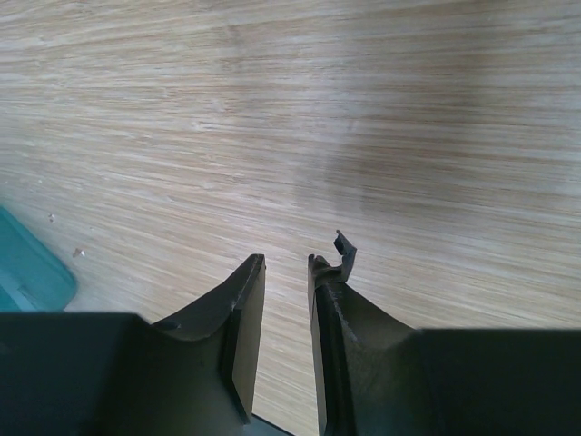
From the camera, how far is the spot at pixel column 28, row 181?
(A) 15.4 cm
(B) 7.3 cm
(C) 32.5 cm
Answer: C
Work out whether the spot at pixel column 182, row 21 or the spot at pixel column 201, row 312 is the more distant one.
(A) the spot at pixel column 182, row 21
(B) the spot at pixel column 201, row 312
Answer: A
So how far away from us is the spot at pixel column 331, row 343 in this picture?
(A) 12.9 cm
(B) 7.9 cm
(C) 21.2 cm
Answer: B
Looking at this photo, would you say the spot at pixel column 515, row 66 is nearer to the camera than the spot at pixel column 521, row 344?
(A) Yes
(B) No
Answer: B
